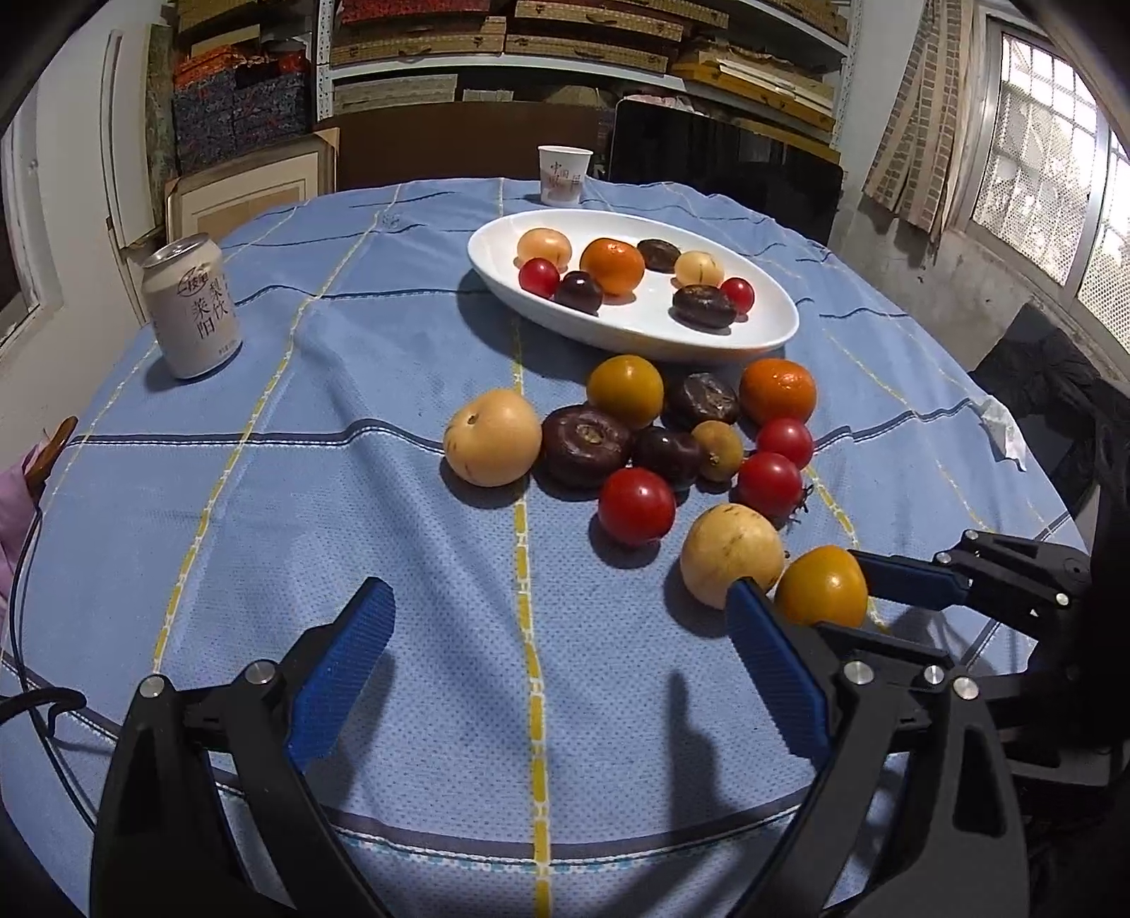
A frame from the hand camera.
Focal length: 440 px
Question: How wide is the red tomato located at (637, 501) from the gripper's point of view?
(A) 0.7 in
(B) 1.2 in
(C) 1.9 in
Answer: (B)

Question: Depth to the paper cup located at (563, 164), please.
(A) 139.1 in
(B) 36.0 in
(C) 18.3 in
(D) 70.8 in
Answer: (C)

